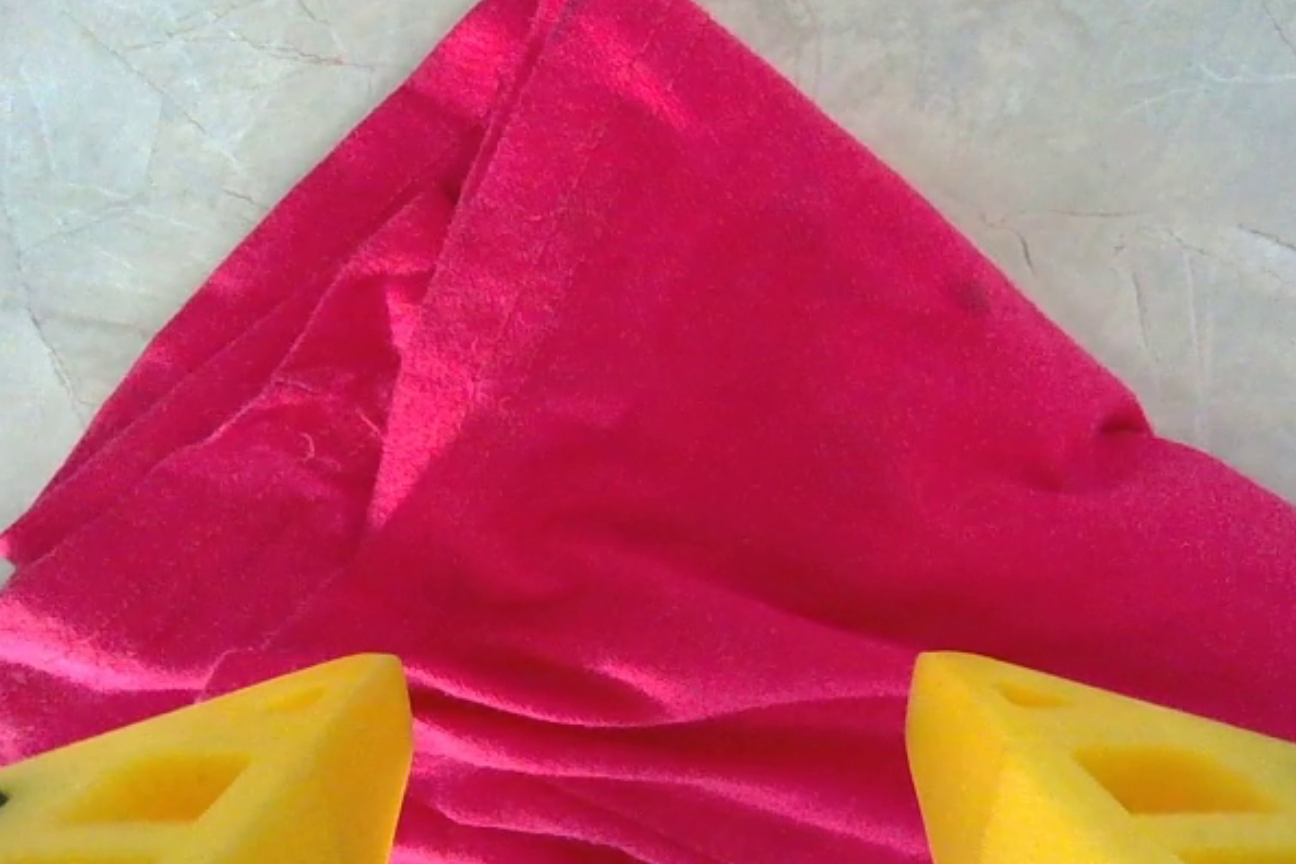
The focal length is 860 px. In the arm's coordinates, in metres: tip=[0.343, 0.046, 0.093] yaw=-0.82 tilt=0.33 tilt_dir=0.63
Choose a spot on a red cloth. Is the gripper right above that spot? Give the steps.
Red cloth: pixel (607, 404)
Going straight down, the gripper lands at: (641, 534)
Gap right in the picture ~ -0.006 m
Gap up in the picture ~ 0.023 m
Picture right, in the arm's axes = (cos(yaw), sin(yaw)) = (cos(-0.82), sin(-0.82)) = (0.682, -0.731)
Picture up, in the arm's axes = (-sin(yaw), cos(yaw)) = (0.731, 0.682)
Move = gap right * picture right + gap up * picture up = -0.006 * (0.682, -0.731) + 0.023 * (0.731, 0.682) = (0.013, 0.020) m
Goal = tip + move = (0.343, 0.046) + (0.013, 0.020) = (0.356, 0.066) m
Distance to move = sqrt(0.013**2 + 0.020**2) = 0.024 m
Lined up (within 0.02 m)? 0.024 >= 0.02, so no
